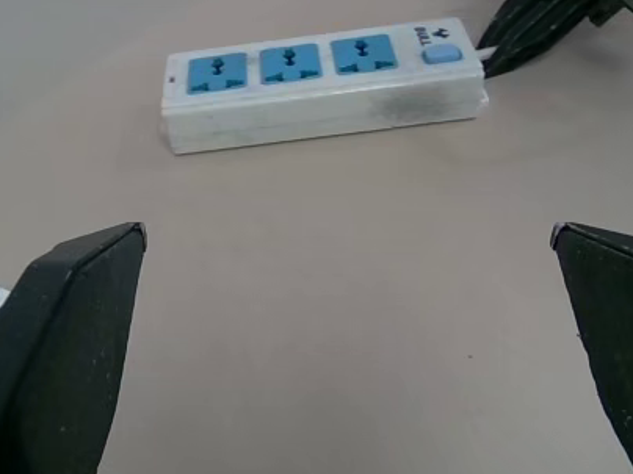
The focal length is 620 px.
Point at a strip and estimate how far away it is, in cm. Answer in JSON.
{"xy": [320, 100], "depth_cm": 32.6}
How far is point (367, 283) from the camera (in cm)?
28.0
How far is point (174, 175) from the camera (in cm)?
34.0
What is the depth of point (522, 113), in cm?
34.0
